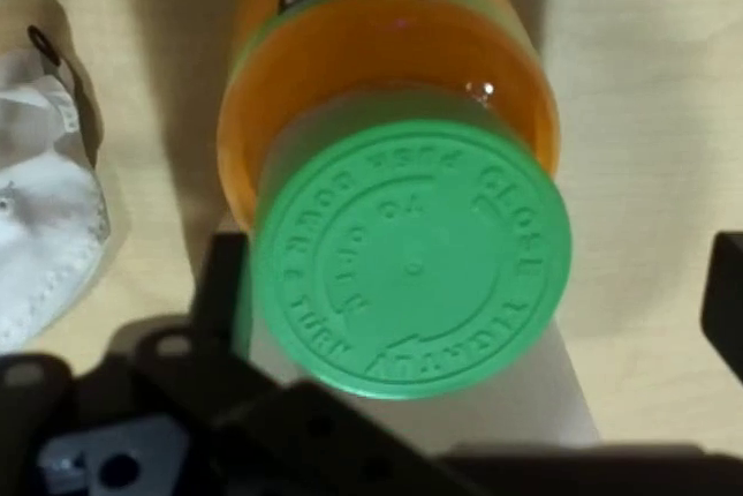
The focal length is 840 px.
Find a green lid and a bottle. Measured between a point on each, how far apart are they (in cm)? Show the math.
Green lid: pixel (409, 230), depth ≈ 18.6 cm
Bottle: pixel (389, 129), depth ≈ 17.6 cm
Offset across the image ≈ 2.2 cm
Depth offset = 18.6 − 17.6 = 1.0 cm
Straight-line distance = √(offset across the image² + depth offset²) = √(2.2² + 1.0²) = 2.4 cm
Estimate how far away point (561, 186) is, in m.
0.398
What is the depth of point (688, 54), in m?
0.362
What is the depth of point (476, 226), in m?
0.186
